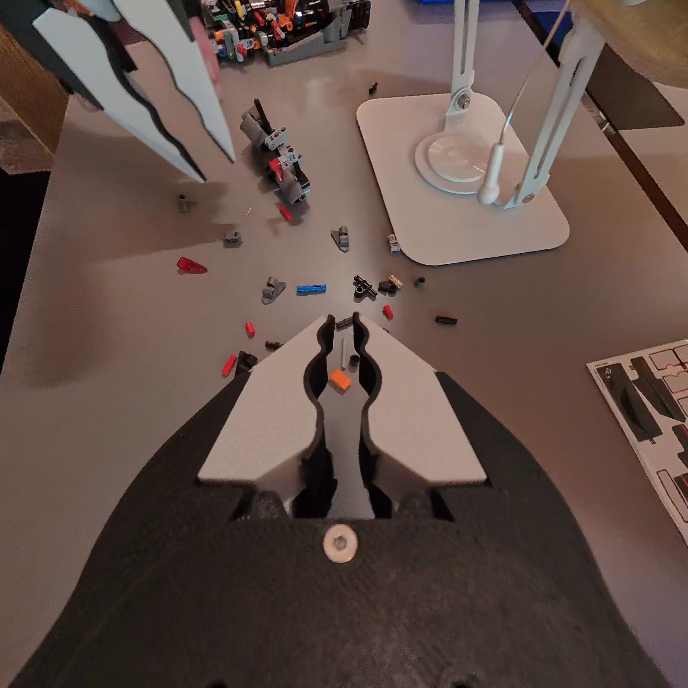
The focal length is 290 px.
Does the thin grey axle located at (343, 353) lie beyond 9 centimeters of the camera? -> Yes
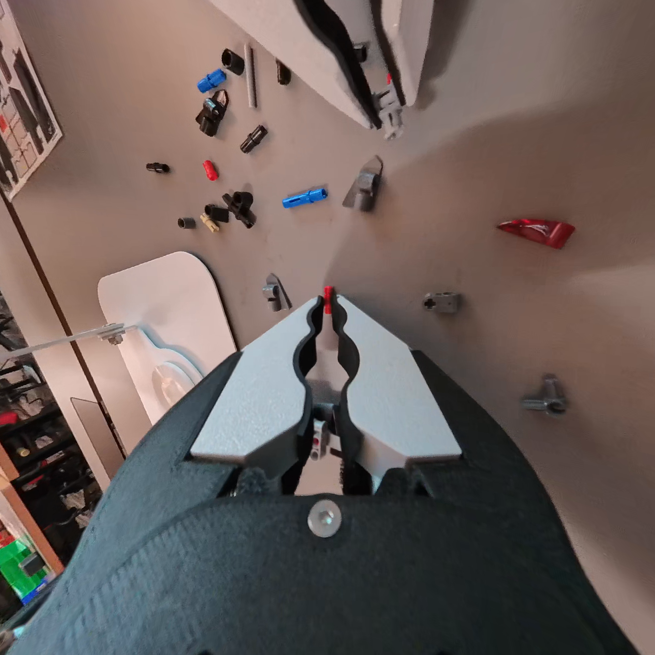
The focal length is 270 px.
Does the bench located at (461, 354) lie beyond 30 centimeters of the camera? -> No
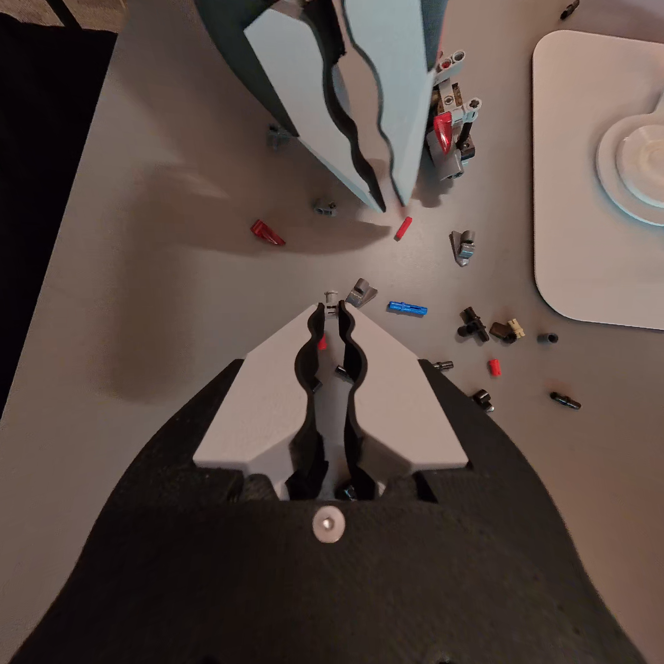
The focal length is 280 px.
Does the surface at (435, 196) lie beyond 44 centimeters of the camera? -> No
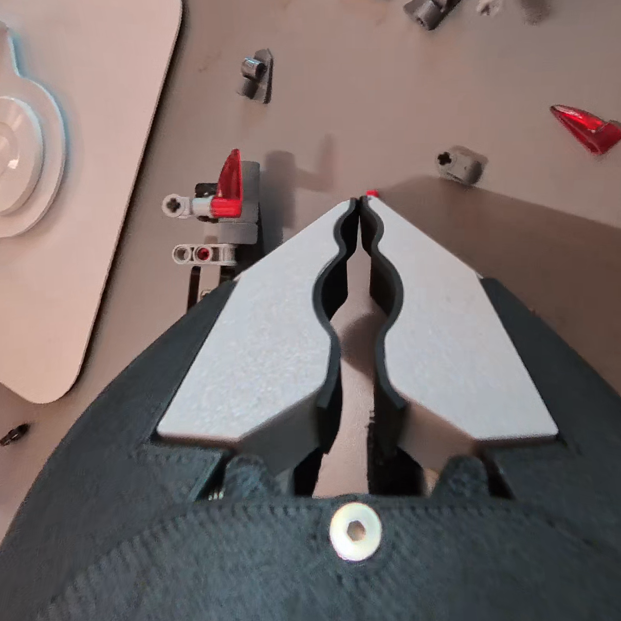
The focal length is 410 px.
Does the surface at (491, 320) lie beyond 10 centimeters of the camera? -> No
